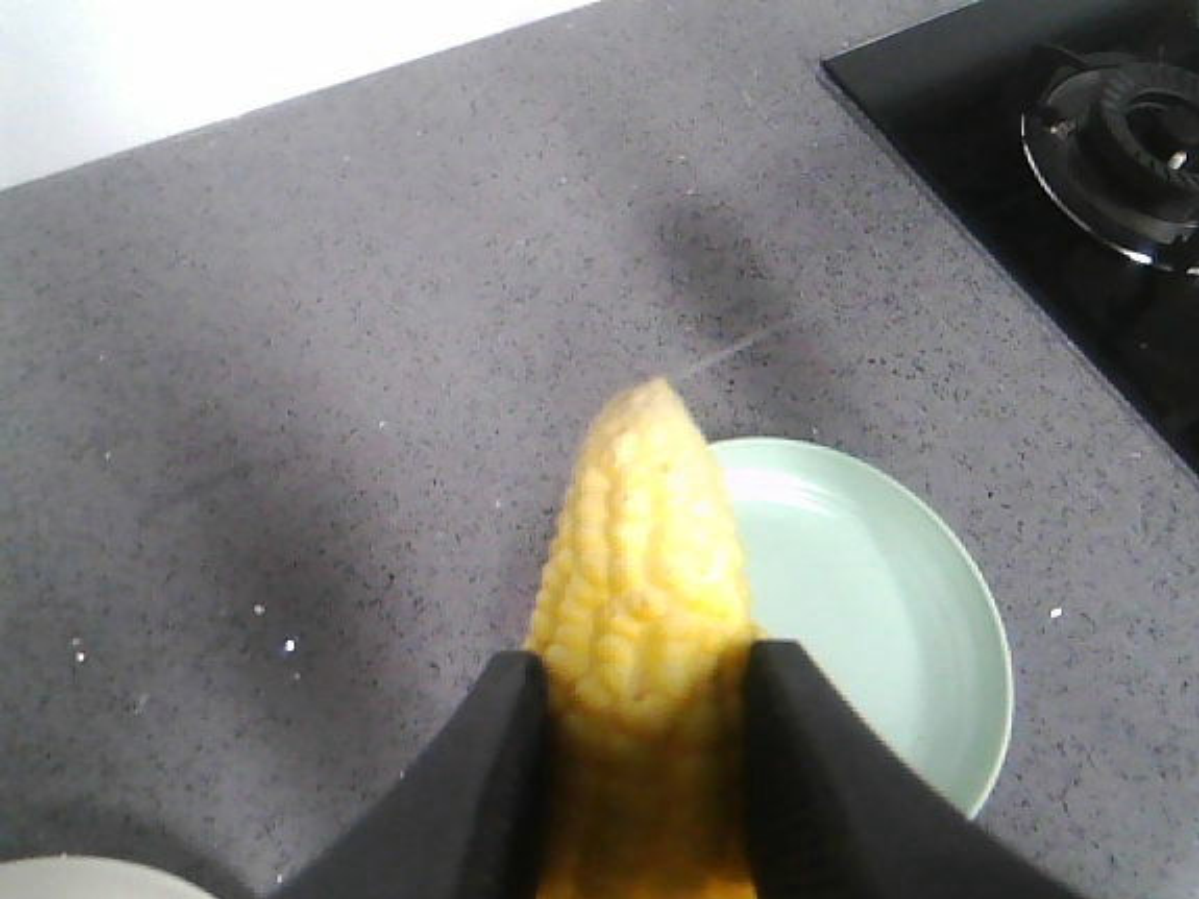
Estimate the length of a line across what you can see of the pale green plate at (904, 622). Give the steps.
Real size: about 17.3 cm
Edges: (714, 445), (1010, 721)
Apparent size = sqrt((1010 - 714)^2 + (721 - 445)^2) = 405 px
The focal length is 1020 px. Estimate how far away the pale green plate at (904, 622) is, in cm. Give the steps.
Depth = focal length * real size / apparent size = 1020 * 17.3 / 405 = 43.6 cm
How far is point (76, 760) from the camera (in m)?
0.393
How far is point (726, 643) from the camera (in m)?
0.114
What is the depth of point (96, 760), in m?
0.394
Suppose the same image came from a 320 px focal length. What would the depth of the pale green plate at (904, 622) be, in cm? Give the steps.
Depth = focal length * real size / apparent size = 320 * 17.3 / 405 = 13.7 cm
